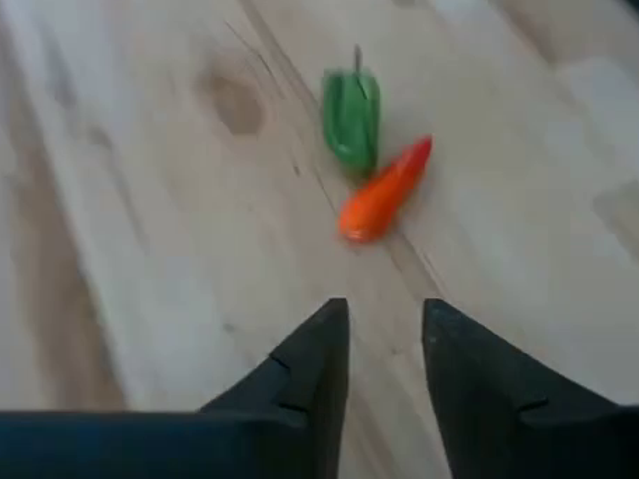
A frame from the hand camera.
Of the spot at (557, 24) and the spot at (419, 363), the more remote from the camera is the spot at (557, 24).
The camera is separated from the red-orange chili at pixel (381, 205) by 154 mm.
Looking at the spot at (421, 32) and the spot at (51, 86), the camera sits closer to the spot at (51, 86).
The depth at the spot at (209, 231) is 148 mm.
The z-distance from the camera to the spot at (287, 137) is 171 mm.
The spot at (105, 91) sits 168 mm from the camera.
